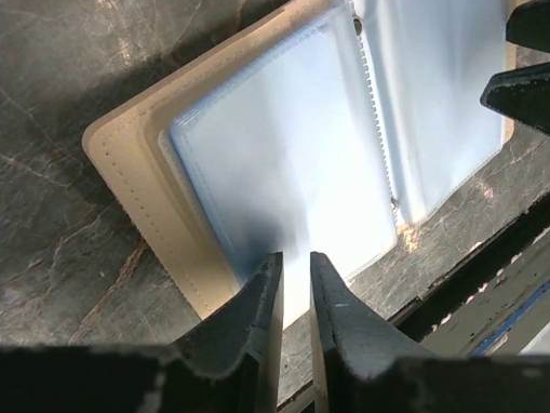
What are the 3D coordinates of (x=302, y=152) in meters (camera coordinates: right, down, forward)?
(0.008, -0.016, 0.137)

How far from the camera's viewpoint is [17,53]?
9.4cm

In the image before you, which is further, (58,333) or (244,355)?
(58,333)

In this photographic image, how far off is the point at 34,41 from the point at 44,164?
0.085 ft

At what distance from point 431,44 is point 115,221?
11.2 centimetres

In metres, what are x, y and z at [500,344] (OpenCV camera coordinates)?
(0.152, 0.093, 0.306)

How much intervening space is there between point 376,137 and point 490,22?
0.063 meters

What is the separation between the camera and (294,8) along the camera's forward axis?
0.121 metres

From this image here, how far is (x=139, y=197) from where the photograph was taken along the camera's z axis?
0.116m

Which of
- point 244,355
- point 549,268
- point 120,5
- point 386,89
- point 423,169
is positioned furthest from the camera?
point 549,268

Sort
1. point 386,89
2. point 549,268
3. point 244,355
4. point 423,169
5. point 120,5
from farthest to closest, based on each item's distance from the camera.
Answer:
point 549,268, point 423,169, point 386,89, point 120,5, point 244,355

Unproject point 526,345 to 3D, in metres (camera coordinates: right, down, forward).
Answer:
(0.194, 0.107, 0.348)

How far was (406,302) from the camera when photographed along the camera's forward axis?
223 millimetres

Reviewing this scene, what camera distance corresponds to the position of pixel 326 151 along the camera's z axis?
14.2 cm

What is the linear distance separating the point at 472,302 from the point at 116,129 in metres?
0.232

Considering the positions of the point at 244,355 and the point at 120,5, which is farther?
the point at 120,5

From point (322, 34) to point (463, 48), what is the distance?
0.212ft

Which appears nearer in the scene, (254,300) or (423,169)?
(254,300)

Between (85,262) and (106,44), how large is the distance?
2.08 inches

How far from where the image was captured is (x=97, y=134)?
0.105 meters

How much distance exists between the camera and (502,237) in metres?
0.279

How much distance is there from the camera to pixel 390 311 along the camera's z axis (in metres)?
0.218

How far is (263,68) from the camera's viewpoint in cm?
11.8
